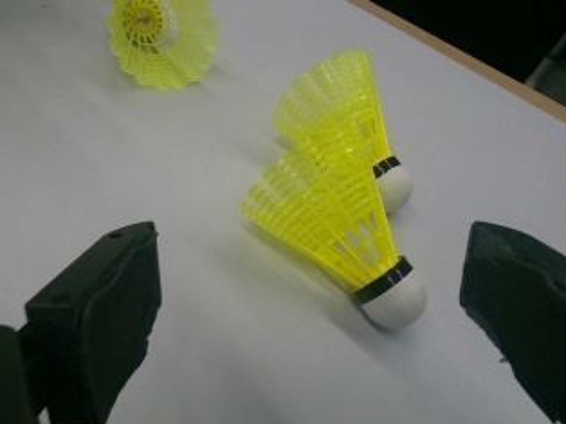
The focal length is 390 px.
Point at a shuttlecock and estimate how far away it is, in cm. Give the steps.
Pixel: (163, 40)
Edges: (110, 44), (215, 44)
Span in pixels = 215 - 110 = 105 px
True span ≈ 6.2 cm
Depth = focal length × true span / span in pixels = 390 × 6.2 / 105 = 23.0 cm
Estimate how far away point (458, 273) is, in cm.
19.9
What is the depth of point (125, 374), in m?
0.07
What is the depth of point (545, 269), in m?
0.07
